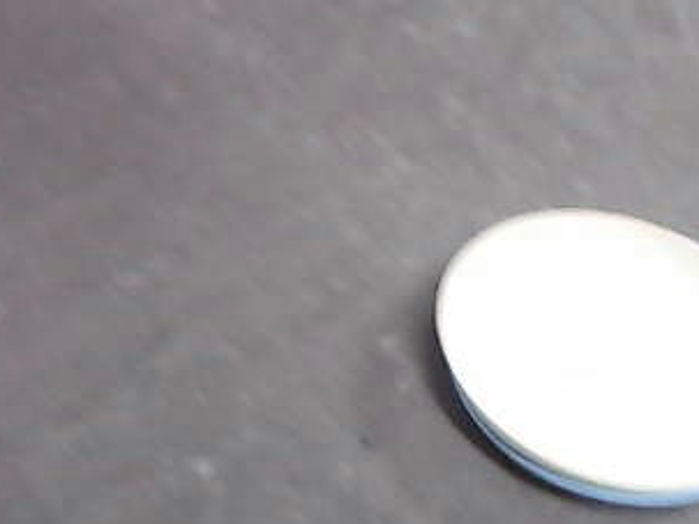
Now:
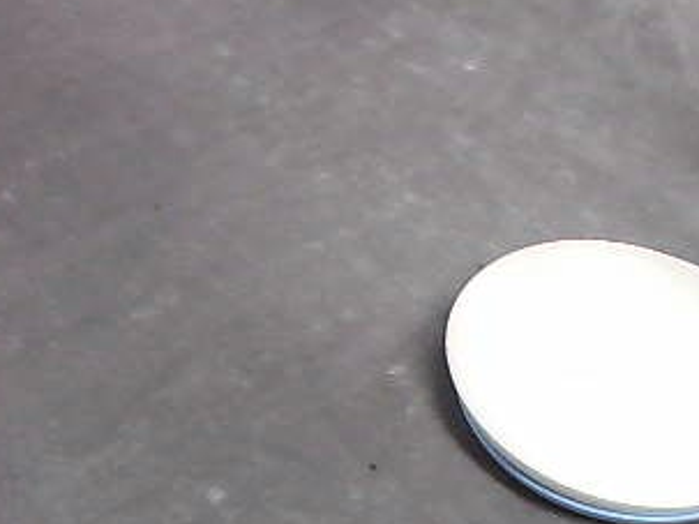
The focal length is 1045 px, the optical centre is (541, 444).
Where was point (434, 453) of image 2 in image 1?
[427, 429]
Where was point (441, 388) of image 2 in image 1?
[434, 363]
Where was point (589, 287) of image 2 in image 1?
[585, 262]
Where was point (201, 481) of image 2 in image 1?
[190, 454]
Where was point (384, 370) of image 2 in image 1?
[375, 343]
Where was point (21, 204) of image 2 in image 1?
[3, 163]
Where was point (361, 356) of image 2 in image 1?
[352, 328]
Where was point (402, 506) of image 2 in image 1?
[393, 483]
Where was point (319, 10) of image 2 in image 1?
out of view
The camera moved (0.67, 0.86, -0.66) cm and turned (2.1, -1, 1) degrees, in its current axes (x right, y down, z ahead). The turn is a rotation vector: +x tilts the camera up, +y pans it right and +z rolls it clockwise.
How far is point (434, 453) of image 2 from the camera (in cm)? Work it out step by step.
In image 1: (427, 429)
Lens distortion: small
With the camera's turn undone = (427, 429) rotated by (-2.1, 1, -1) degrees = (445, 469)
Shift in y = 469 - 453 = 16 px
Pixels from centre = 469 - 444 = 25 px
Depth = (focal length * move down - pixels from centre * move ahead) / shift = (1045 * 0.86 - 25 * (-0.66)) / 16 = (898.7 - (-16.5)) / 16 = 915.2 / 16 = 57.2 cm
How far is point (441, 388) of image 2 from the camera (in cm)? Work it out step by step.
In image 1: (434, 363)
Lens distortion: small
With the camera's turn undone = (434, 363) rotated by (-2.1, 1, -1) degrees = (452, 403)
Shift in y = 403 - 388 = 15 px
Pixels from centre = 403 - 444 = -41 px
Depth = (focal length * move down - pixels from centre * move ahead) / shift = (1045 * 0.86 - (-41) * (-0.66)) / 15 = (898.7 - 27.06) / 15 = 871.64 / 15 = 58.1 cm
